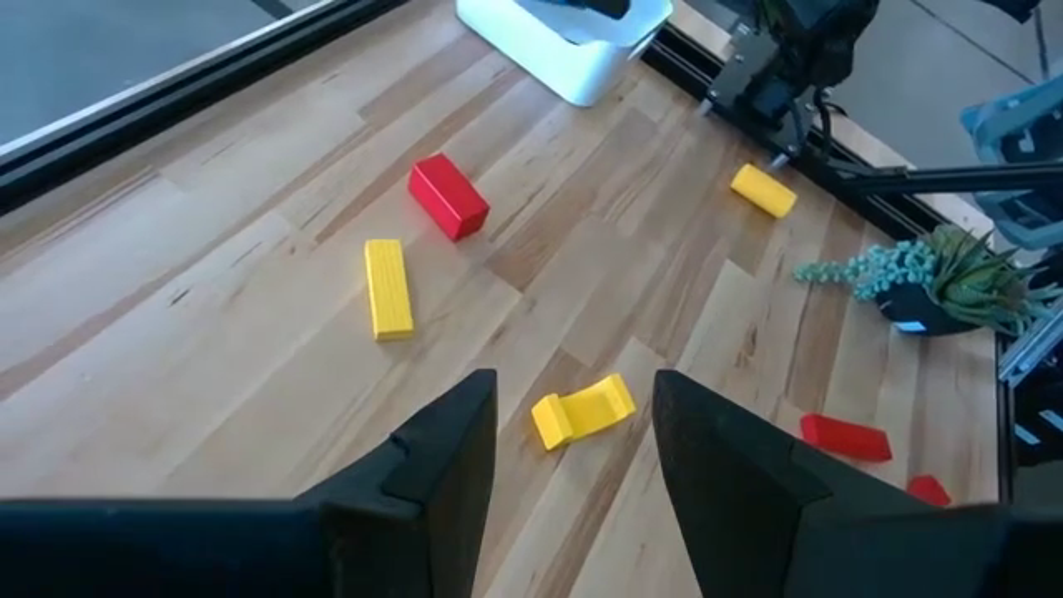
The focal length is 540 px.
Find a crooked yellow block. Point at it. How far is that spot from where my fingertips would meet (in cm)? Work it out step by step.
Where the fingertips would meet: pixel (585, 398), depth ≈ 11.0 cm
Crooked yellow block: pixel (570, 416), depth ≈ 36.3 cm
Ahead = object depth - fingertip depth = 36.3 - 11.0 = 25.3 cm
Right of the fingertips ≈ 1.4 cm
Down from the fingertips ≈ 5.6 cm
Total distance = sqrt(ahead^2 + right^2 + down^2) = sqrt(25.3^2 + 1.4^2 + 5.6^2) = 26.0 cm
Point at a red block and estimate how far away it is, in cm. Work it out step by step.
Pixel: (452, 201)
Opposite edges: (418, 161), (476, 230)
Size in the image = sqrt((476 - 418)^2 + (230 - 161)^2) = 90 px
Physical size ≈ 6.7 cm
Distance = focal length * physical size / size in the image = 540 * 6.7 / 90 = 40.2 cm
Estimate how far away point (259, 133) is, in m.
0.408
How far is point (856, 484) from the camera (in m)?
0.064
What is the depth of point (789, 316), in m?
0.510
